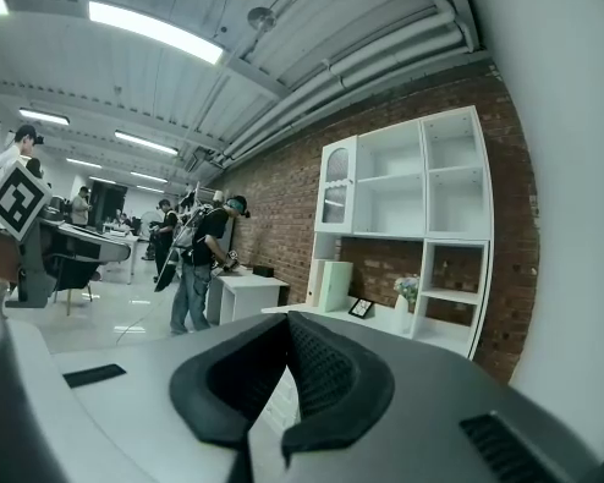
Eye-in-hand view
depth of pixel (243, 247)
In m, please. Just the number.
2.67
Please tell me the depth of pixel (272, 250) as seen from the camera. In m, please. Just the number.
2.16
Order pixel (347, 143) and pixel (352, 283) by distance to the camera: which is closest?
pixel (347, 143)
